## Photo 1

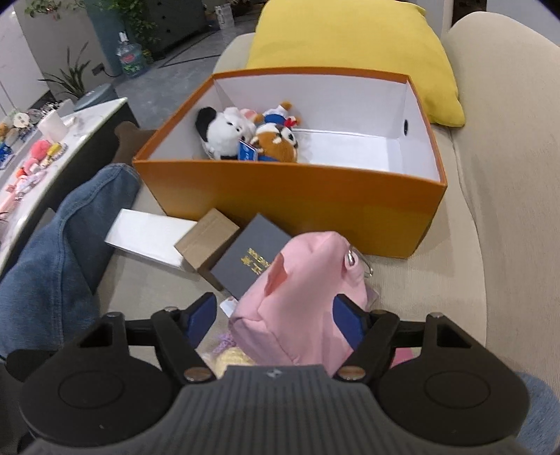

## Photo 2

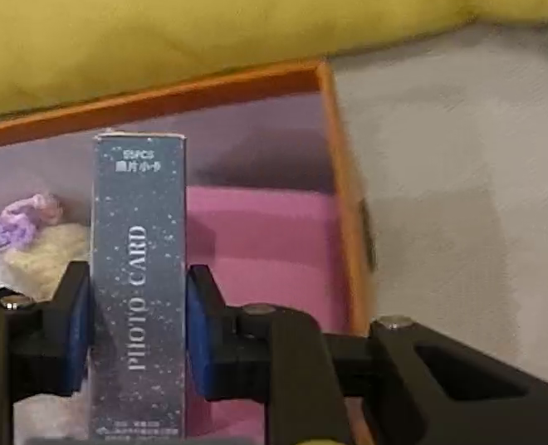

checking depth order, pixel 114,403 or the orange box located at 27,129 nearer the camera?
pixel 114,403
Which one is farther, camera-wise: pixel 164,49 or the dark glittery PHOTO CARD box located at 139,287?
pixel 164,49
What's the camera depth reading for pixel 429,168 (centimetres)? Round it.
29
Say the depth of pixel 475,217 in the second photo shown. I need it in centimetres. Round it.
28
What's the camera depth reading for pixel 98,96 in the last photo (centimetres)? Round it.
30
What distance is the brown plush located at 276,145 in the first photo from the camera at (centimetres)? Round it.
30
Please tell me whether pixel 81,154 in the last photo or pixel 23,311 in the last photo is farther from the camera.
pixel 81,154 in the last photo
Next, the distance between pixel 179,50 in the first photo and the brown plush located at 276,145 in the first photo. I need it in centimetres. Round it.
260
